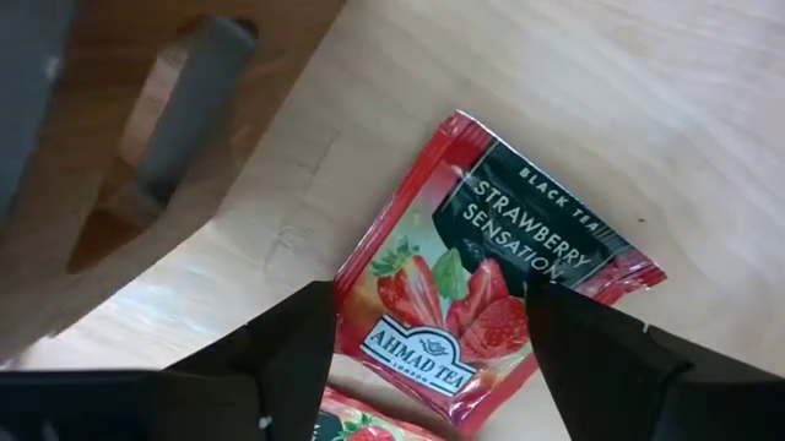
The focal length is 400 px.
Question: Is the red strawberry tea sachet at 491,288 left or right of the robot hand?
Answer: Right, that's it.

